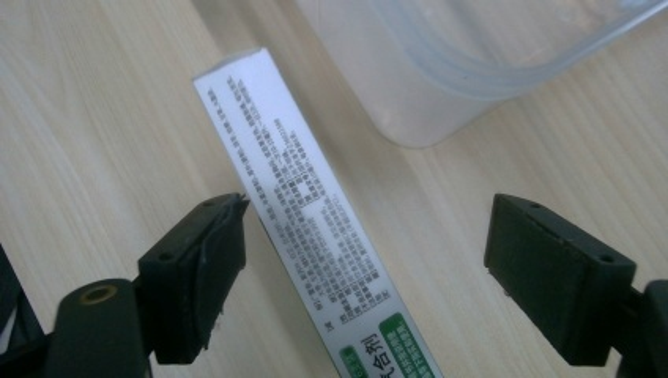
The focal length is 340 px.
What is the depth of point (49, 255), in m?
0.192
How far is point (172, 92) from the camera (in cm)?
20.9
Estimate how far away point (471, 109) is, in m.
0.204
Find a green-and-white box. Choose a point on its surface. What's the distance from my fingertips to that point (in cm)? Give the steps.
Where the fingertips would meet: at (360, 208), depth: about 11.2 cm
Green-and-white box: at (308, 229), depth: about 10.9 cm
Forward = object depth - fingertip depth = 10.9 - 11.2 = -0.3 cm
Right of the fingertips: about -1.7 cm
Down from the fingertips: about 0.6 cm
Distance = sqrt(forward^2 + right^2 + down^2) = sqrt((-0.3)^2 + (-1.7)^2 + 0.6^2) = 1.8 cm
